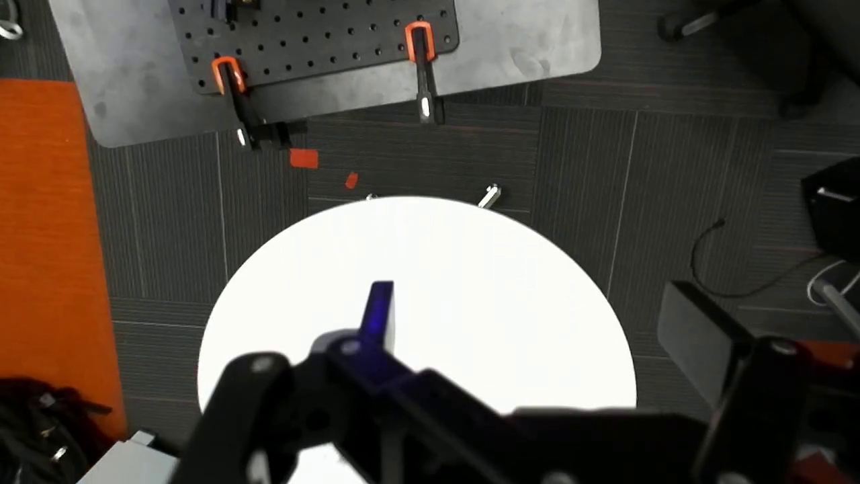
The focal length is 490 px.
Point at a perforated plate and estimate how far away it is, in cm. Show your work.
Position in the image: (297, 39)
Edge pixels: (181, 46), (456, 46)
Span in the image = 456 - 181 = 275 px
True span: about 32.3 cm
Depth = focal length * true span / span in the image = 490 * 32.3 / 275 = 57.6 cm
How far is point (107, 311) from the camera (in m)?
1.479
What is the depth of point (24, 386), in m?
1.537
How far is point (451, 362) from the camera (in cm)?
67.1
